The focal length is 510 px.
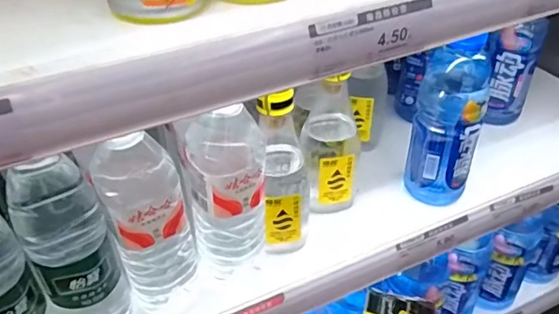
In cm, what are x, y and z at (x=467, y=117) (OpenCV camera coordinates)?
(18.9, -3.9, 51.8)

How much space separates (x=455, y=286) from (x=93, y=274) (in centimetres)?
54.9

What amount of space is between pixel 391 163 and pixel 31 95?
0.52 m

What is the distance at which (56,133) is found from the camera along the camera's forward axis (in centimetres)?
29.3

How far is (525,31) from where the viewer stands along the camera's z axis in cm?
64.1

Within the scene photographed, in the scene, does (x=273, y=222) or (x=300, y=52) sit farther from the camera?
(x=273, y=222)

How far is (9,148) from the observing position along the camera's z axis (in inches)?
11.19

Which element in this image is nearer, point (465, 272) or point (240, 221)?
point (240, 221)

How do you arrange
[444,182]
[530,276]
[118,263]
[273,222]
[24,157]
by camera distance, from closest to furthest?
[24,157], [118,263], [273,222], [444,182], [530,276]

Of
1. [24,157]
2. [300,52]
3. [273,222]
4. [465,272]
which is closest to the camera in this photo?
[24,157]

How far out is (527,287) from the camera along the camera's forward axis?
85.5cm

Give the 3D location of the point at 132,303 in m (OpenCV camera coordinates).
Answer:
(-0.141, 0.141, 0.476)

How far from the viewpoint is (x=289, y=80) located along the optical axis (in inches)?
13.73

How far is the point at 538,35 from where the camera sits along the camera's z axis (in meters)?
0.65

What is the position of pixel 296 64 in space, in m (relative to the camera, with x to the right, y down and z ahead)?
(0.011, -0.061, 0.342)

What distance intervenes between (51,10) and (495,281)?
719 millimetres

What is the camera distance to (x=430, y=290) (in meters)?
0.68

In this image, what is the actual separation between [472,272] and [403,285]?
13.6 cm

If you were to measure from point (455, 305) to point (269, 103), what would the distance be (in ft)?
1.71

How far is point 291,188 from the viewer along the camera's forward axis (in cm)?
56.2

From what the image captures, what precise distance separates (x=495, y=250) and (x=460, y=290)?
0.08 m

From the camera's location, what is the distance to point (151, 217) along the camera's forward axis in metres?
0.40

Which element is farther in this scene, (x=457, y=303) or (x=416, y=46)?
(x=457, y=303)
